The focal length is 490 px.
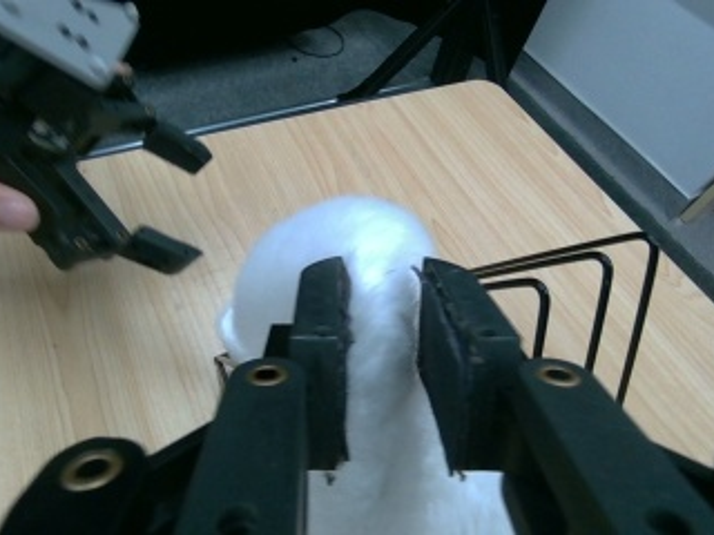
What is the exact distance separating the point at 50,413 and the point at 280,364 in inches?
11.18

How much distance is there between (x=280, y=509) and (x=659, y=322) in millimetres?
422

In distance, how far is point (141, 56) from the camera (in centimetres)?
135.5

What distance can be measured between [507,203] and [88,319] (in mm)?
352

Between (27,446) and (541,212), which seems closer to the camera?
(27,446)

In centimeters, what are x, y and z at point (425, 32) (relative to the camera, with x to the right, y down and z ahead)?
(18.9, -65.7, 135.5)

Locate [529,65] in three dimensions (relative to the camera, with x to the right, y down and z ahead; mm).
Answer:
(563, -659, 1595)

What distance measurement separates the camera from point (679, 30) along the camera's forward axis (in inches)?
46.98

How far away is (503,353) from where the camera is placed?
0.075 meters

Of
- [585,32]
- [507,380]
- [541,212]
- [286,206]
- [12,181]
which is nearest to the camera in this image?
[507,380]

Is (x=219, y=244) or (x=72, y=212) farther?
(x=219, y=244)

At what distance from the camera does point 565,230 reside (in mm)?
432

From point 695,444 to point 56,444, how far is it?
1.337ft

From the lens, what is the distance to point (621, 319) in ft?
1.262

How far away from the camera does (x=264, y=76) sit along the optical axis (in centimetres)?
147.1

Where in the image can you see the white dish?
(360, 235)

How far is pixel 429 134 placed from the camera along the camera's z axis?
0.480m

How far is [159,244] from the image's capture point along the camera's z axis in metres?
0.250
